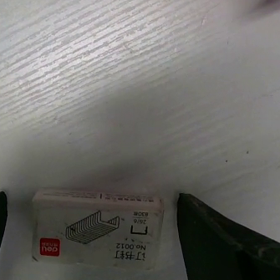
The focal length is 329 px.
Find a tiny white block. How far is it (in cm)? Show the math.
Position in the image: (98, 229)
Edge pixels: (36, 224), (159, 233)
Span in the image = sqrt((159 - 36)^2 + (233 - 224)^2) = 123 px
Actual span ≈ 5.2 cm
Depth = focal length * actual span / span in the image = 329 * 5.2 / 123 = 13.9 cm
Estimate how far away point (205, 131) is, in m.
0.144
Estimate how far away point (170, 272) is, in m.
0.159
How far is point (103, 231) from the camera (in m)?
0.138
